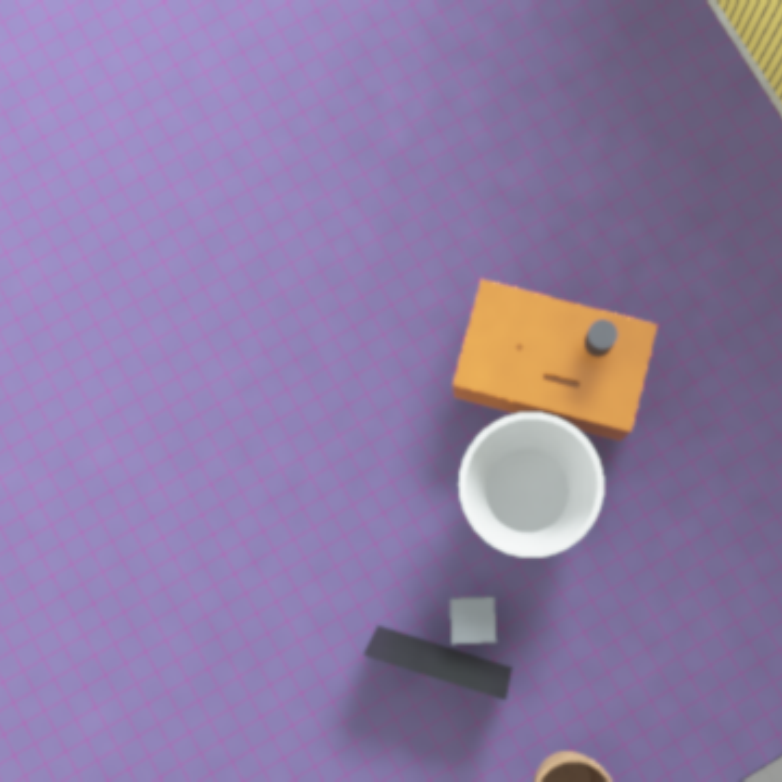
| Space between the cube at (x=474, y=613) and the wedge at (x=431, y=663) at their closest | 0.5 cm |
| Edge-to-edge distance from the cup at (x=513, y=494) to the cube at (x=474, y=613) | 3.8 cm |
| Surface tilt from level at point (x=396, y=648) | 70° |
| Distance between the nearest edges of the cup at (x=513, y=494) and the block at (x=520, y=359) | 0.8 cm |
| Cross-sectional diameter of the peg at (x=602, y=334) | 1.9 cm |
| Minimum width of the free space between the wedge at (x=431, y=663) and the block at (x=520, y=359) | 16.6 cm |
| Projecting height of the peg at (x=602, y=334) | 3.2 cm |
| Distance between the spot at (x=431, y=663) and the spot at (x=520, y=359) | 20.9 cm |
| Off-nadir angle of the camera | 9° |
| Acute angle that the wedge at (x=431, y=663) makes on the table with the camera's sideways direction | 18° |
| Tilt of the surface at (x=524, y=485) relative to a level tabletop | 0° |
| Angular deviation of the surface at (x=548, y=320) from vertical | 90° |
